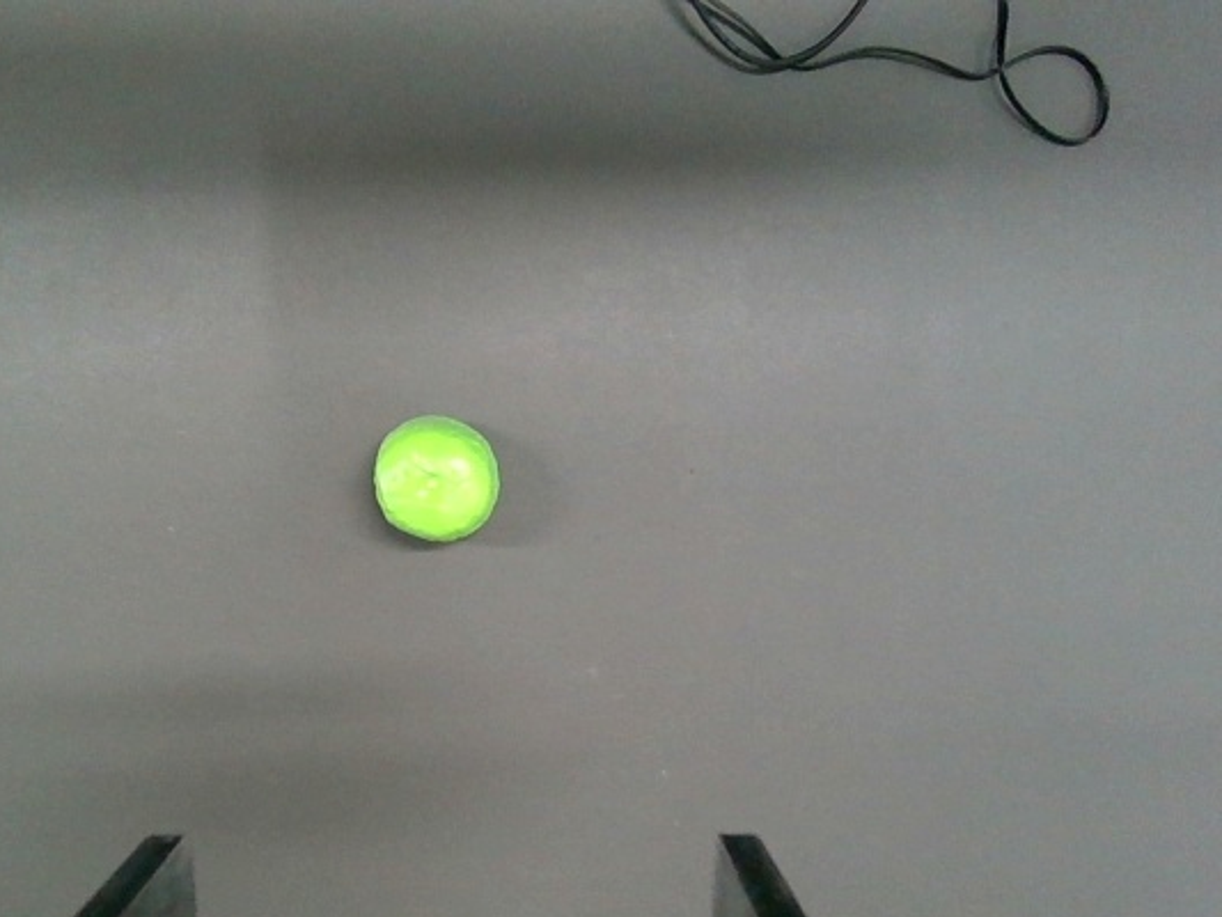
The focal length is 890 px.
(1) What gripper opening do I need for the apple located at (434, 477)? Tell me briefly.
Solution: The apple located at (434, 477) measures 7.2 cm across.
